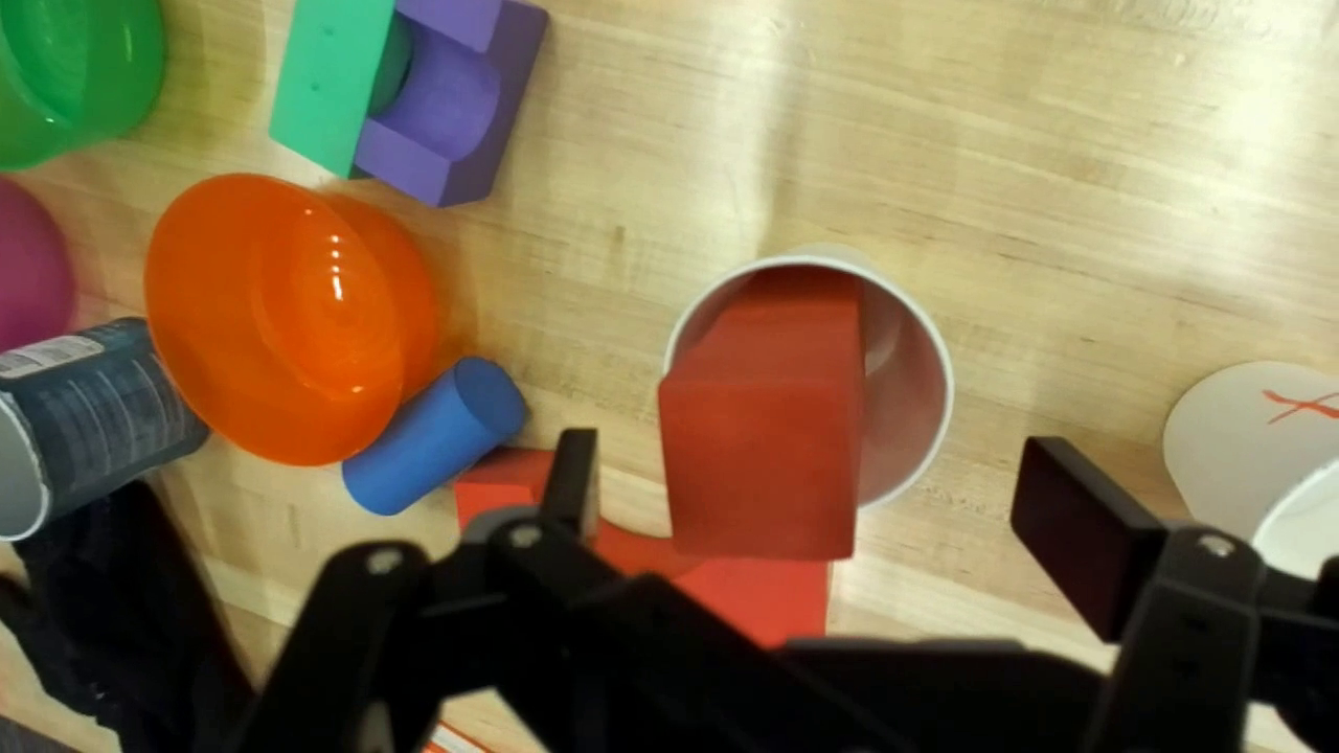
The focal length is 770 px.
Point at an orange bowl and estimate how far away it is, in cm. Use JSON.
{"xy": [281, 324], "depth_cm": 35.2}
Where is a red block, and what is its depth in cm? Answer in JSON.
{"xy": [757, 460], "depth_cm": 14.8}
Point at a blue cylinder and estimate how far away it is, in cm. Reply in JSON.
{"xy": [434, 433], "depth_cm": 30.9}
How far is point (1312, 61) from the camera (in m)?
0.233
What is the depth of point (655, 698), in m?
0.081
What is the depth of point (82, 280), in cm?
38.4
